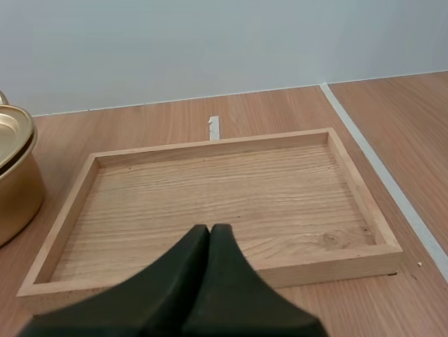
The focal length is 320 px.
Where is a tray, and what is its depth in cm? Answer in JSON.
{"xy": [294, 198], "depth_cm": 28.7}
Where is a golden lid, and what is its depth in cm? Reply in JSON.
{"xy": [6, 126], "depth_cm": 30.9}
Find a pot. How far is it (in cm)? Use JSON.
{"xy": [11, 185], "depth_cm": 25.9}
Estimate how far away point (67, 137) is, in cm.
41.5
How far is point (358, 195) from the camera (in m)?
0.270
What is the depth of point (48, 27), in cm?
39.4
